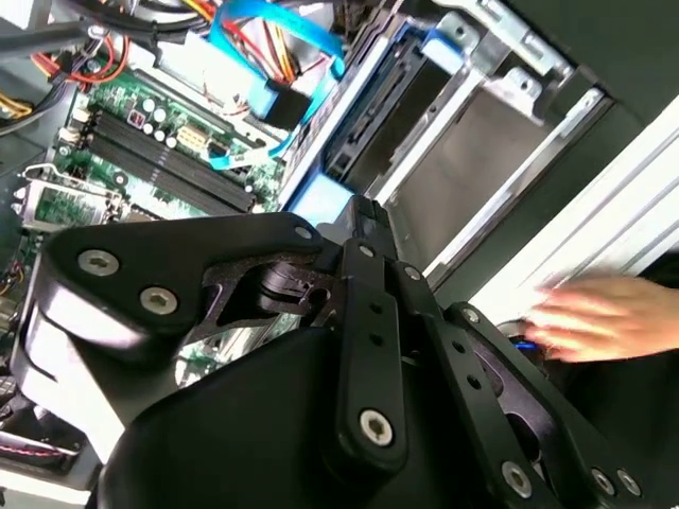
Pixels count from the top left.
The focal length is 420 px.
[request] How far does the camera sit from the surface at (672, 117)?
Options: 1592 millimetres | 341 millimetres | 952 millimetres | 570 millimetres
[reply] 341 millimetres
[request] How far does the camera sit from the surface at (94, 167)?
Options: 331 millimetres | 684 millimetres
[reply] 331 millimetres
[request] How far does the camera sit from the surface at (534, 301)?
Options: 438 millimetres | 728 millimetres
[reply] 438 millimetres
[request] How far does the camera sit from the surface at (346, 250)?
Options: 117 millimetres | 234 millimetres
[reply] 117 millimetres
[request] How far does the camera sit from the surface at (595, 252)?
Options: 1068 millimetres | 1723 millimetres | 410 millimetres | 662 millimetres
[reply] 410 millimetres
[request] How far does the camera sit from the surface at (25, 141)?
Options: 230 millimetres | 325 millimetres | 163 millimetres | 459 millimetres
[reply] 325 millimetres
